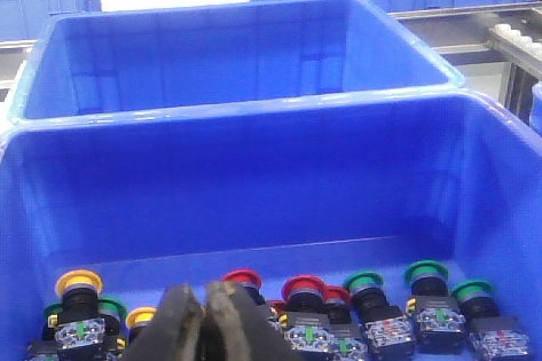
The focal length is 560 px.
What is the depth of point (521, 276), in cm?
44.1
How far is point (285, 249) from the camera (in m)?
0.573
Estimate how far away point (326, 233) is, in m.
0.570
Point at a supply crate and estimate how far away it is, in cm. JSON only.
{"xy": [133, 62], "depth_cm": 78.4}
